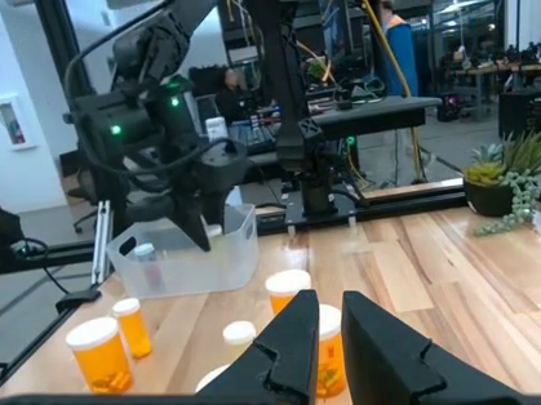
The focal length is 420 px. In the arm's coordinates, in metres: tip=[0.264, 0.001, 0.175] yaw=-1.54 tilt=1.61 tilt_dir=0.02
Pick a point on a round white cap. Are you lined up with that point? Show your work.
Round white cap: pixel (329, 314)
Going straight down, the gripper lands: below the image
Gap right in the image ≈ 0.002 m
Gap up in the image ≈ 0.215 m
Image right, in the arm's axes = (cos(yaw), sin(yaw)) = (cos(-1.54), sin(-1.54)) = (0.031, -1.000)
Image up, in the arm's axes = (-sin(yaw), cos(yaw)) = (1.000, 0.031)
Move = gap right × image right + gap up × image up = 0.002 × (0.031, -1.000) + 0.215 × (1.000, 0.031) = (0.215, 0.005) m
Target = tip + move = (0.264, 0.001) + (0.215, 0.005) = (0.479, 0.006) m
Distance to move = √(0.215² + 0.005²) = 0.215 m
Lined up (within 0.02 m)? 0.215 ≥ 0.02, so no
